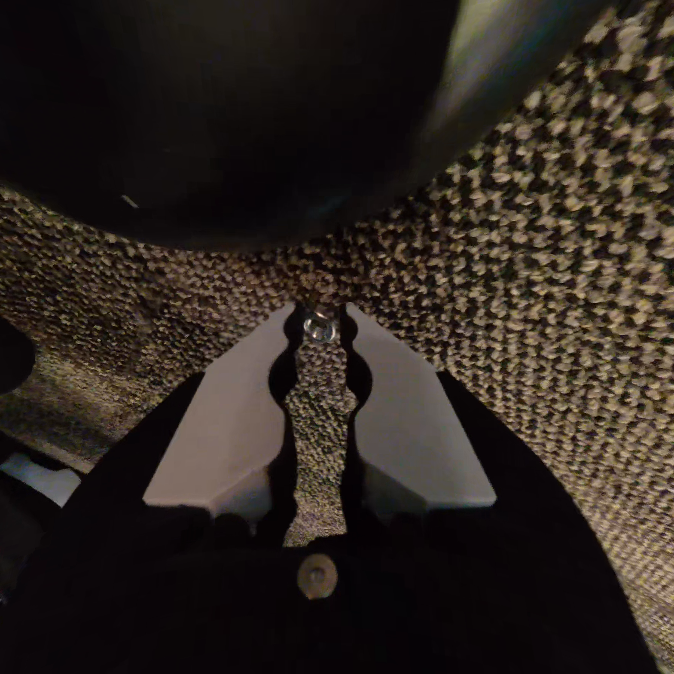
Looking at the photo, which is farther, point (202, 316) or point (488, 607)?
point (202, 316)

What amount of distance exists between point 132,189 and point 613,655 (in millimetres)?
137

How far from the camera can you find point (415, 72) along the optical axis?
70mm

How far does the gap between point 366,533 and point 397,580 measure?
0.28 metres

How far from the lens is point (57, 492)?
1.715 ft

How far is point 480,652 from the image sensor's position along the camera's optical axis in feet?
0.14

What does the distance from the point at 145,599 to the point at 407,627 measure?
0.04 metres

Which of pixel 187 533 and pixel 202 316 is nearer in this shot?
pixel 187 533

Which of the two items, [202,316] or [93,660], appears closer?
[93,660]

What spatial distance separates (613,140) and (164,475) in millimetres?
131

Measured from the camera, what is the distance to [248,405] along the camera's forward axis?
8.2 centimetres

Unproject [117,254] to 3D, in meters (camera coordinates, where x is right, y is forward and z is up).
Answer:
(-0.109, 0.164, 0.041)

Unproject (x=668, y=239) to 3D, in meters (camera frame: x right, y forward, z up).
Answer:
(0.095, 0.104, 0.028)

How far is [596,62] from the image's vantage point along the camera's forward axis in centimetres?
8.2

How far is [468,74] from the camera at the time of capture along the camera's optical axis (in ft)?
0.23

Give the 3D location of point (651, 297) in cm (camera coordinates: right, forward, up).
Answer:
(10.2, 11.9, 1.3)

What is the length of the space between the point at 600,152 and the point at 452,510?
0.10 metres

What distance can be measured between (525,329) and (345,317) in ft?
0.24

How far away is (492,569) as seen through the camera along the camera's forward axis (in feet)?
0.17

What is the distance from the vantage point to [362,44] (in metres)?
0.07

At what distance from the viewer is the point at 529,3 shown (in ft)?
0.20
